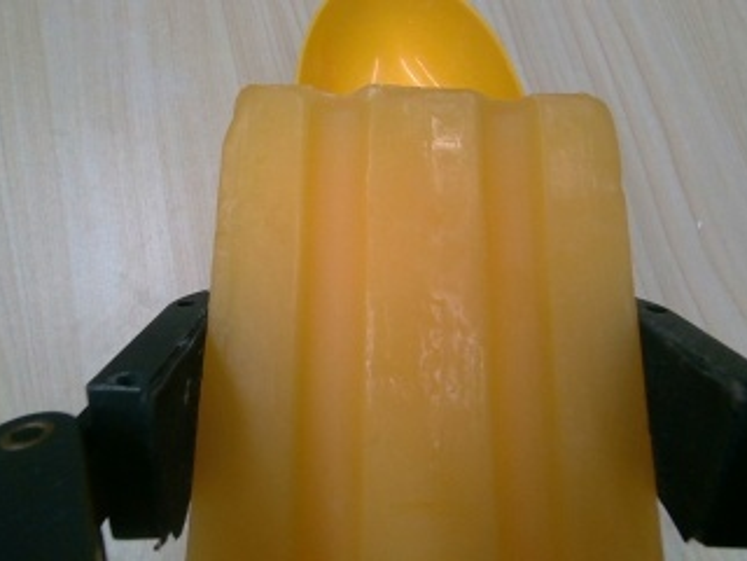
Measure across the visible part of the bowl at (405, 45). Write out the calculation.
Real size ≈ 7.2 cm
Edges: (305, 43), (506, 50)
Apparent size = √((506 - 305)² + (50 - 43)²) = 201 px
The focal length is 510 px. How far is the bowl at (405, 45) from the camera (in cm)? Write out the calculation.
Depth = focal length × real size / apparent size = 510 × 7.2 / 201 = 18.3 cm
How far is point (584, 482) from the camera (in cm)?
7.3
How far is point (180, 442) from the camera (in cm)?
7.1
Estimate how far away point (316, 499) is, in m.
0.073
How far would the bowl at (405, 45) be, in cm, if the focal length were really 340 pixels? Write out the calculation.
Depth = focal length × real size / apparent size = 340 × 7.2 / 201 = 12.2 cm
